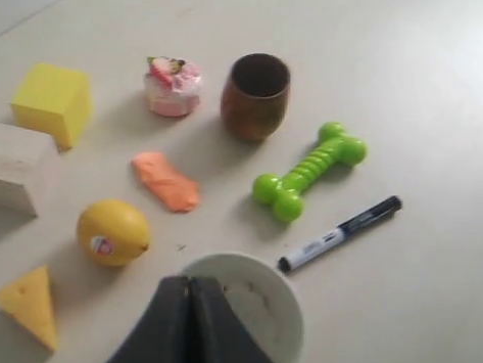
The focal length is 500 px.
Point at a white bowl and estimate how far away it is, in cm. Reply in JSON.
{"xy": [268, 301], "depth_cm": 44.9}
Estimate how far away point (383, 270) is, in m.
0.489
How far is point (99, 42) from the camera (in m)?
0.655
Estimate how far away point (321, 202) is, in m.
0.528
